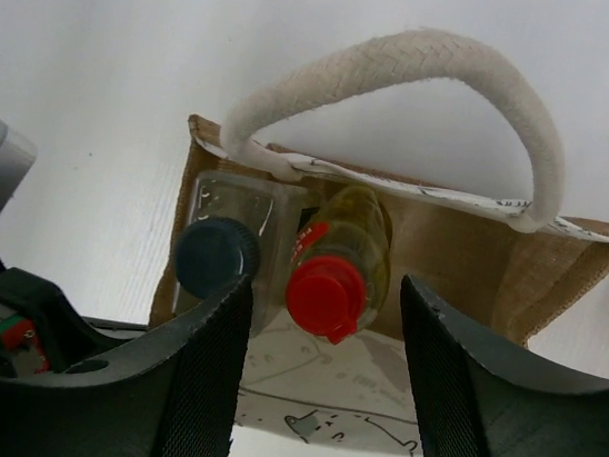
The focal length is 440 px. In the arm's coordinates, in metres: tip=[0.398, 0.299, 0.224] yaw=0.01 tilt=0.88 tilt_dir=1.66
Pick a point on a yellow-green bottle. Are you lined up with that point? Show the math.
Yellow-green bottle: pixel (337, 290)
Going straight down, the gripper lands at: (325, 280)
Gap right in the image ≈ 0.004 m
Gap up in the image ≈ -0.004 m
Image right, in the arm's axes = (cos(yaw), sin(yaw)) = (cos(0.01), sin(0.01)) = (1.000, 0.010)
Image up, in the arm's axes = (-sin(yaw), cos(yaw)) = (-0.010, 1.000)
Move = gap right × image right + gap up × image up = 0.004 × (1.000, 0.010) + (-0.004) × (-0.010, 1.000) = (0.004, -0.004) m
New position = tip + move = (0.398, 0.299) + (0.004, -0.004) = (0.402, 0.295) m
Distance to move = √(0.004² + (-0.004)²) = 0.006 m
Lined up (within 0.02 m)? 0.006 < 0.02, so yes
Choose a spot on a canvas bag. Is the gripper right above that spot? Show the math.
Canvas bag: pixel (309, 390)
Going straight down, the gripper lands at: (325, 280)
Gap right in the image ≈ -0.019 m
Gap up in the image ≈ -0.074 m
Image right, in the arm's axes = (cos(yaw), sin(yaw)) = (cos(0.01), sin(0.01)) = (1.000, 0.010)
Image up, in the arm's axes = (-sin(yaw), cos(yaw)) = (-0.010, 1.000)
Move = gap right × image right + gap up × image up = -0.019 × (1.000, 0.010) + (-0.074) × (-0.010, 1.000) = (-0.018, -0.074) m
New position = tip + move = (0.398, 0.299) + (-0.018, -0.074) = (0.380, 0.225) m
Distance to move = √((-0.018)² + (-0.074)²) = 0.076 m
Lined up (within 0.02 m)? 0.076 ≥ 0.02, so no
